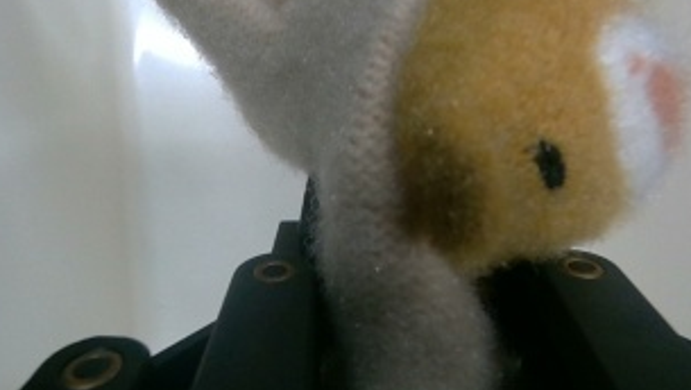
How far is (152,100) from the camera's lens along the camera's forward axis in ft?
0.61

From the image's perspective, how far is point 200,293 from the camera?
18.5cm

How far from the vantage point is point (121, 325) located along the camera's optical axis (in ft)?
0.59

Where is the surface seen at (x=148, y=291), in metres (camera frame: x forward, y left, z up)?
(0.183, 0.072, -0.036)

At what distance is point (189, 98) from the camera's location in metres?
0.19

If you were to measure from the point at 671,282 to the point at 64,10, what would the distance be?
0.886 feet

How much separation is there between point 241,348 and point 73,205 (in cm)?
14.8

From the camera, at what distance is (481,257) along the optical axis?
0.234 ft

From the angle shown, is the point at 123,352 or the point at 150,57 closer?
the point at 123,352

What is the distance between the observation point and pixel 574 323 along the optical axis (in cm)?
6.3

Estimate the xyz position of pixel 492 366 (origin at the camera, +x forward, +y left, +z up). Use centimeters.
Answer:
(7.3, -2.2, -2.6)

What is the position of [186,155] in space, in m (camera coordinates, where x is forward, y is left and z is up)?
(0.188, 0.060, 0.015)

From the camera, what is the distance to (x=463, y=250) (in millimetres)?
71

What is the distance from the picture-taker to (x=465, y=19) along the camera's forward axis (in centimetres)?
6.9

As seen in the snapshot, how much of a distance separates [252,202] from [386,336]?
0.413 feet

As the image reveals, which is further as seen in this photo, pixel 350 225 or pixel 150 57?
pixel 150 57

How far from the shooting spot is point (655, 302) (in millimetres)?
210

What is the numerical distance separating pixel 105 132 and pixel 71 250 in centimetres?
4.4

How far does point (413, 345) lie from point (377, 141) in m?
0.03
